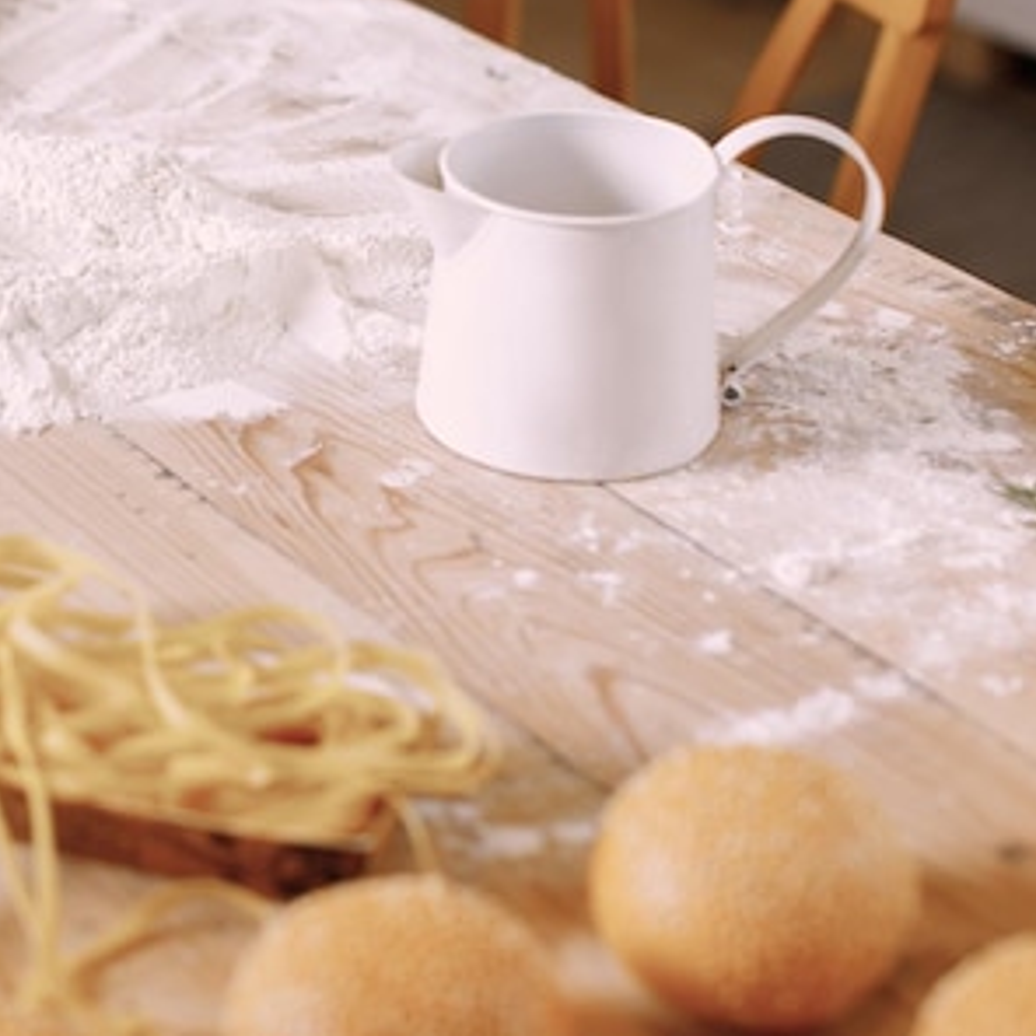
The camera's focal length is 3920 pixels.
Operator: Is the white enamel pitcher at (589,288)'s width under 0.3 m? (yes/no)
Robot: Yes.
